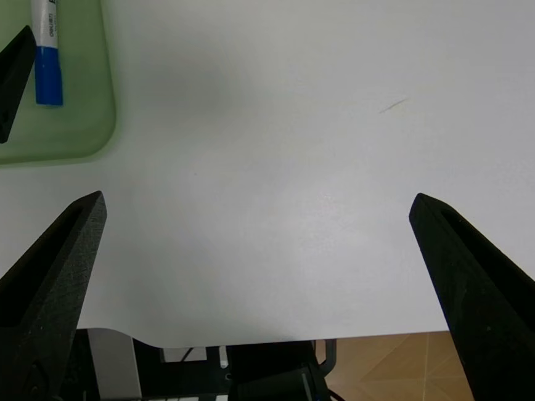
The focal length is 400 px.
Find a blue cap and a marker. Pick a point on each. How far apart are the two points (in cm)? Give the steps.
Blue cap: at (47, 63), depth ~ 27.2 cm
Marker: at (42, 22), depth ~ 26.4 cm
Gap across the image ~ 2.5 cm
Depth gap = 27.2 - 26.4 = 0.8 cm
Straight-line distance = sqrt(gap across the image**2 + depth gap**2) = sqrt(2.5**2 + 0.8**2) = 2.6 cm
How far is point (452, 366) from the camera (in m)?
1.19
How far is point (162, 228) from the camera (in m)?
0.32
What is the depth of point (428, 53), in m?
0.28
